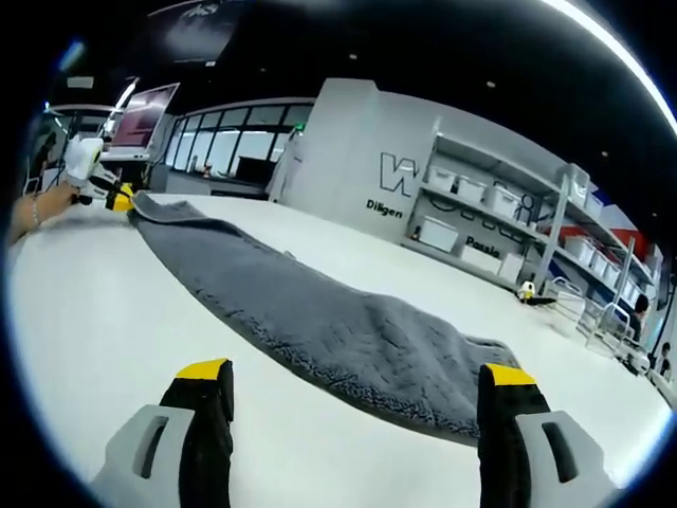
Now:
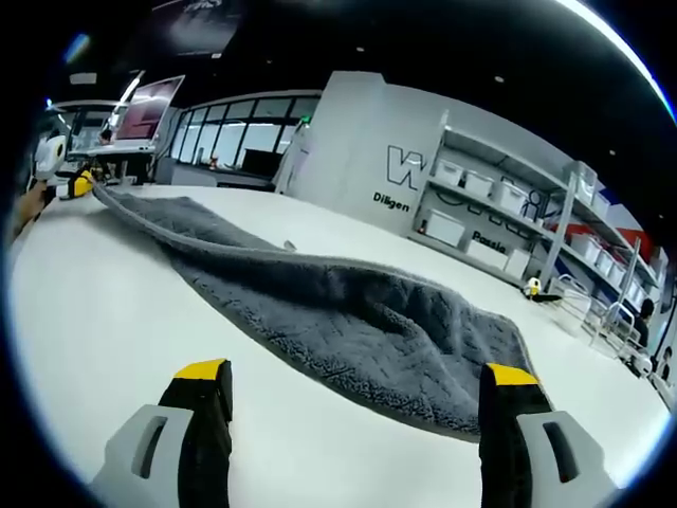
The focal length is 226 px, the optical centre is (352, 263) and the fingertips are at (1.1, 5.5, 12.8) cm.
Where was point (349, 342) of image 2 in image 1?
[351, 350]
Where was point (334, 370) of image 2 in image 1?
[337, 378]
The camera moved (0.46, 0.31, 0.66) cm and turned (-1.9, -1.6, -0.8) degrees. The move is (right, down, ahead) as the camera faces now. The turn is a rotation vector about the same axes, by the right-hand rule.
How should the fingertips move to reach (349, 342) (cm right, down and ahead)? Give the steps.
Same point in image 1: (351, 350)
Lens distortion: small
Without the rotation = (351, 350) rotated by (1.9, 1.6, 0.8) degrees = (356, 342)
Parallax in x = 356 - 349 = 7 px, too small to triangulate
Depth ~ 17.1 cm
Right of the camera ~ -0.2 cm
Down from the camera ~ 6.3 cm
Offset = (right, down, depth) - fingertips = (-0.2, 6.3, 17.1) - (1.1, 5.5, 12.8) = (-1.3, 0.8, 4.3) cm
Would the fingertips close on that exact spot? no
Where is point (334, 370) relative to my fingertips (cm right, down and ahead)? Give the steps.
Same point in image 1: (337, 378)
Lens distortion: small
Without the rotation = (337, 378) rotated by (1.9, 1.6, 0.8) degrees = (342, 368)
Parallax in x = 342 - 334 = 8 px, too small to triangulate
Depth ~ 13.7 cm
Right of the camera ~ -1.1 cm
Down from the camera ~ 7.1 cm
Offset = (right, down, depth) - fingertips = (-1.1, 7.1, 13.7) - (1.1, 5.5, 12.8) = (-2.2, 1.6, 0.9) cm
Would the fingertips close on that exact spot? maybe
